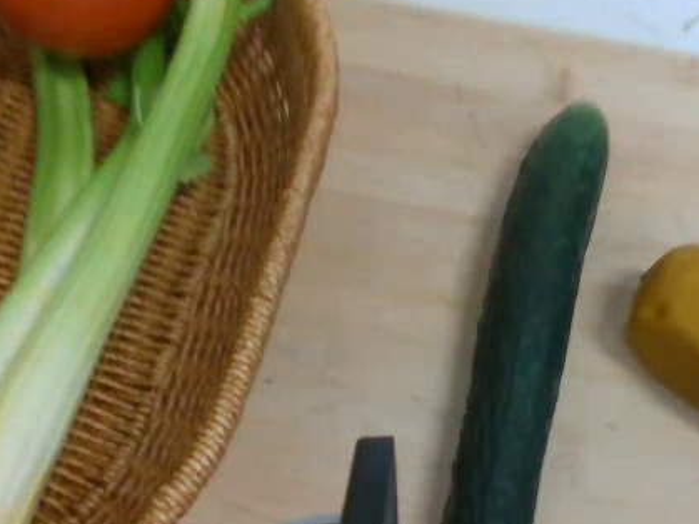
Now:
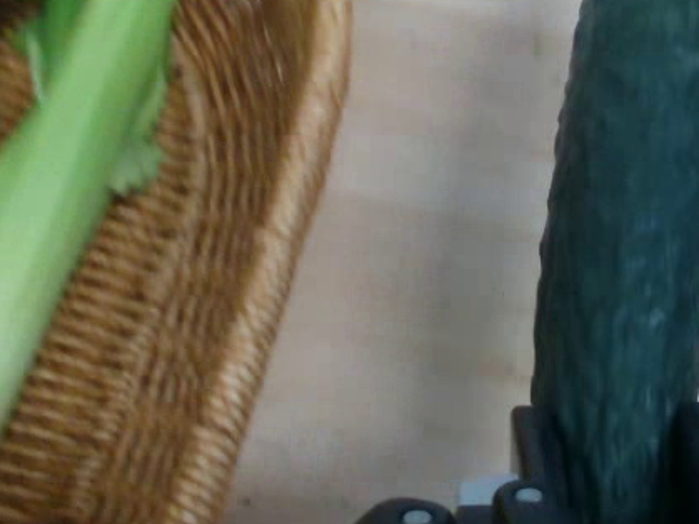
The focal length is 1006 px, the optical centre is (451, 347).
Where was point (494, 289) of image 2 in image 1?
[432, 251]
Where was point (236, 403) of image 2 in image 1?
[277, 283]
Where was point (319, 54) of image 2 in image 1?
[319, 89]
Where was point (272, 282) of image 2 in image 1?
[296, 217]
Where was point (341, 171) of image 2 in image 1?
[327, 177]
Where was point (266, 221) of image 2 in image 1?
[287, 188]
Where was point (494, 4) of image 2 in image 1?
[428, 69]
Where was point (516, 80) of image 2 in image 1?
[444, 118]
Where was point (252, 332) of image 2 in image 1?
[285, 244]
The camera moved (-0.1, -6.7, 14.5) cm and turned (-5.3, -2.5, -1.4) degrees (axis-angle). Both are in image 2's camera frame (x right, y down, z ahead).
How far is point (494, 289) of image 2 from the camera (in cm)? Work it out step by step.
In image 1: (432, 251)
Lens distortion: small
Corrected for the turn = (432, 251) rotated by (5.3, 2.5, 1.4) degrees = (480, 156)
Shift in y = 156 - 289 = -133 px
Pixels from centre = 156 - 347 = -191 px
Depth = (focal length × move down - pixels from centre × move ahead) / shift = (1006 × (-6.7) - (-191) × 14.5) / (-133) = (-6740.2 - (-2769.5)) / (-133) = -3970.7 / (-133) = 29.9 cm
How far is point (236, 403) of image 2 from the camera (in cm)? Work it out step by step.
In image 1: (277, 283)
Lens distortion: small
Corrected for the turn = (277, 283) rotated by (5.3, 2.5, 1.4) degrees = (323, 186)
Shift in y = 186 - 403 = -217 px
Pixels from centre = 186 - 347 = -161 px
Depth = (focal length × move down - pixels from centre × move ahead) / shift = (1006 × (-6.7) - (-161) × 14.5) / (-217) = (-6740.2 - (-2334.5)) / (-217) = -4405.7 / (-217) = 20.3 cm
